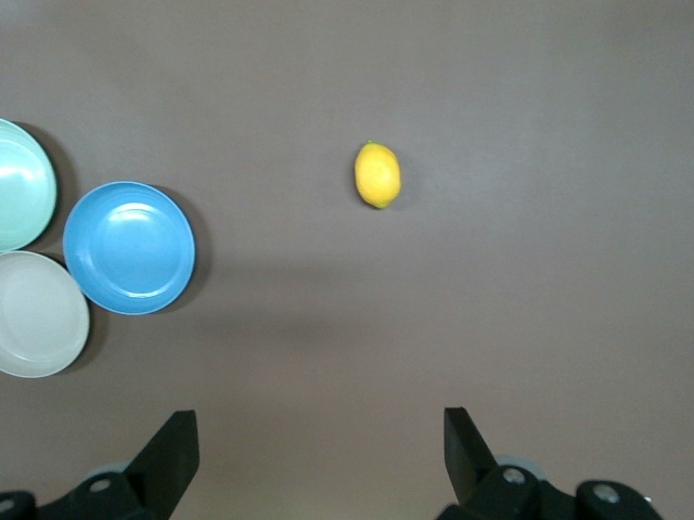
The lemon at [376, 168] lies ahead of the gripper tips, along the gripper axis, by 40.2 centimeters.
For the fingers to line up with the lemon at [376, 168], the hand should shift 5.0 centimeters to the right.
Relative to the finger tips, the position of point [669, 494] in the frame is lower.
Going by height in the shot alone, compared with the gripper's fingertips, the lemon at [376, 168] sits higher.
